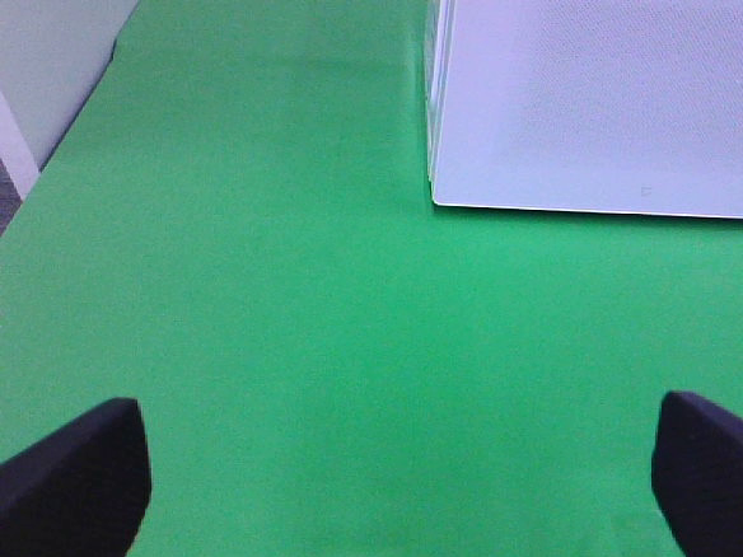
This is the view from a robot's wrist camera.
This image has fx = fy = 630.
Which vertical way does the arm shift, in its camera's picture, to aim straight at the white microwave at pixel (624,102)? Use a full sentence. For pointing at the white microwave at pixel (624,102), the required shift in the wrist image is up.
Is the gripper going to be short of the white microwave at pixel (624,102) even after moving 70 cm in the direction it points? no
Left or right of the claw is the white microwave at pixel (624,102)? Use a full sentence. To center on the white microwave at pixel (624,102), the arm must translate right.
